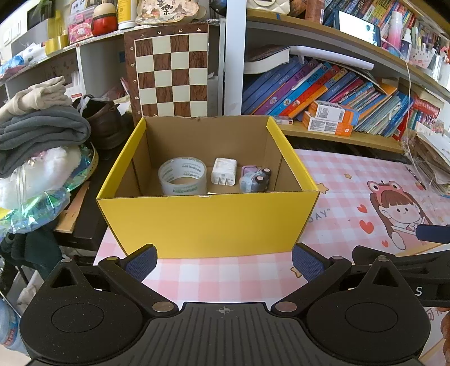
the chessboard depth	310 mm
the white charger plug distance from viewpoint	374 mm
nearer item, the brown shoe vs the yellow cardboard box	the yellow cardboard box
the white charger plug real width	43 mm
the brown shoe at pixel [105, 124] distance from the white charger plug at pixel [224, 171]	257 mm
